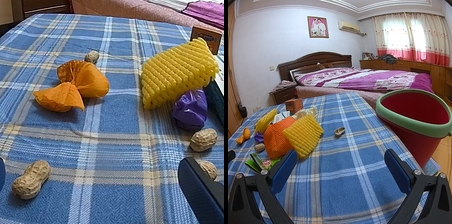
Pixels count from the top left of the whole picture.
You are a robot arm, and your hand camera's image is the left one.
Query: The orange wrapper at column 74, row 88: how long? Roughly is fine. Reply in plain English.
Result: About 0.04 m.
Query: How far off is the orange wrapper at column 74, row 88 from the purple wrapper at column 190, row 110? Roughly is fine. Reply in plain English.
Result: 0.11 m
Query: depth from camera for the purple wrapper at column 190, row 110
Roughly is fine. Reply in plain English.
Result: I'd estimate 0.18 m.
